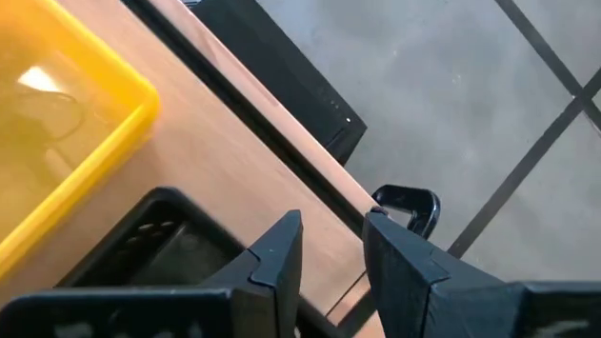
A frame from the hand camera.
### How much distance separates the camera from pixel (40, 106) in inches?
6.4

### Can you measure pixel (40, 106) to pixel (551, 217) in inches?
68.0

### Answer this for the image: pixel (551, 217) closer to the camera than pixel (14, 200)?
no

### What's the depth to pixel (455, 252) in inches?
48.4

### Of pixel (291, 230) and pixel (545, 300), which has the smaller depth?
pixel (545, 300)

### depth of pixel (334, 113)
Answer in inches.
27.9

